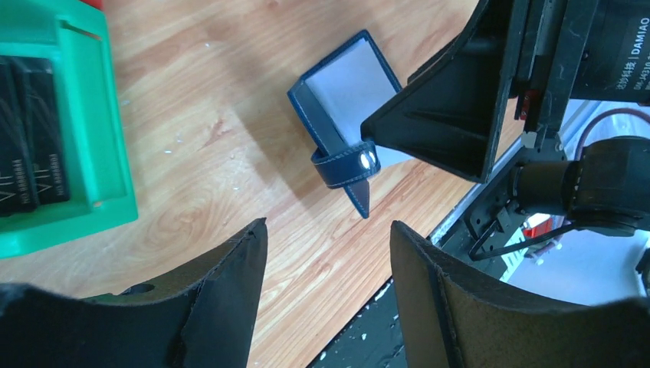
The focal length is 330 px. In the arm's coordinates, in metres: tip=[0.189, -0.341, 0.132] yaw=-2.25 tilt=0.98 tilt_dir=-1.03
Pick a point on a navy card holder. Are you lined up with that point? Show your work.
Navy card holder: pixel (346, 87)
Going straight down, the gripper lands at: (255, 209)
Offset right in the picture ≈ 0.072 m
Offset up in the picture ≈ 0.103 m
Picture right, in the arm's axes = (cos(yaw), sin(yaw)) = (cos(-2.25), sin(-2.25)) = (-0.628, -0.778)
Picture up, in the arm's axes = (-sin(yaw), cos(yaw)) = (0.778, -0.628)
Move = offset right × picture right + offset up × picture up = 0.072 × (-0.628, -0.778) + 0.103 × (0.778, -0.628) = (0.035, -0.121) m
Target = tip + move = (0.189, -0.341) + (0.035, -0.121) = (0.224, -0.462) m
Distance to move = √(0.035² + (-0.121)²) = 0.126 m
Lined up (within 0.02 m)? 0.126 ≥ 0.02, so no
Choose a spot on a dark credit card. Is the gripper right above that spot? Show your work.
Dark credit card: pixel (19, 199)
Going straight down, the gripper lands at: (255, 209)
Offset right in the picture ≈ -0.138 m
Offset up in the picture ≈ 0.009 m
Picture right, in the arm's axes = (cos(yaw), sin(yaw)) = (cos(-2.25), sin(-2.25)) = (-0.628, -0.778)
Picture up, in the arm's axes = (-sin(yaw), cos(yaw)) = (0.778, -0.628)
Move = offset right × picture right + offset up × picture up = -0.138 × (-0.628, -0.778) + 0.009 × (0.778, -0.628) = (0.094, 0.102) m
Target = tip + move = (0.189, -0.341) + (0.094, 0.102) = (0.283, -0.239) m
Distance to move = √(0.094² + 0.102²) = 0.139 m
Lined up (within 0.02 m)? 0.139 ≥ 0.02, so no
